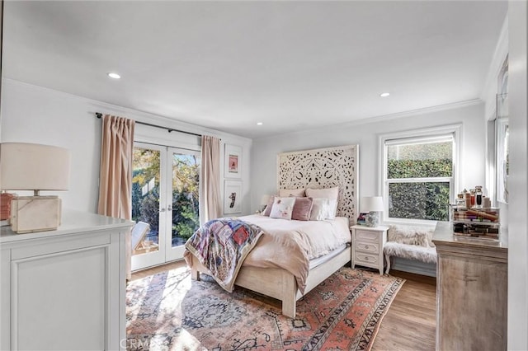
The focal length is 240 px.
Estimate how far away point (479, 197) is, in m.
1.690
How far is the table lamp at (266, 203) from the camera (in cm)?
498.4
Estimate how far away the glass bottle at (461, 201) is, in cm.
197.6
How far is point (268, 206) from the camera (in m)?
4.326
